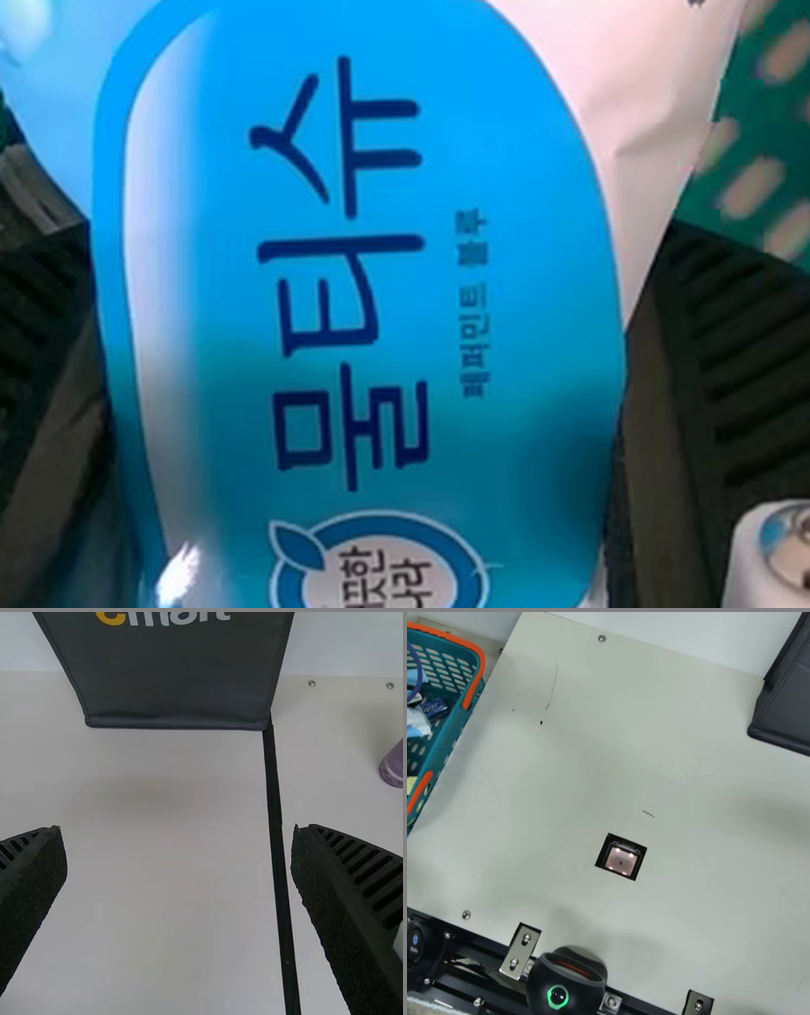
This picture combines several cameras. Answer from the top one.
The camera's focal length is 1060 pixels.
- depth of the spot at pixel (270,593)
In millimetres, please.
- 108 millimetres from the camera.
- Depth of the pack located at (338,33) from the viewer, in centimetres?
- Somewhere near 8.7 centimetres.
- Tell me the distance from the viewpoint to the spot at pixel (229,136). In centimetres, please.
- About 9.0 centimetres from the camera.
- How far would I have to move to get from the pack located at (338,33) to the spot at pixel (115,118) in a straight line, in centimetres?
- Somewhere around 2.0 centimetres.
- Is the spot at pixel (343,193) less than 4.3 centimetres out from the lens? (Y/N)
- N
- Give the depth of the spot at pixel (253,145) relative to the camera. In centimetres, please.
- About 9.0 centimetres.
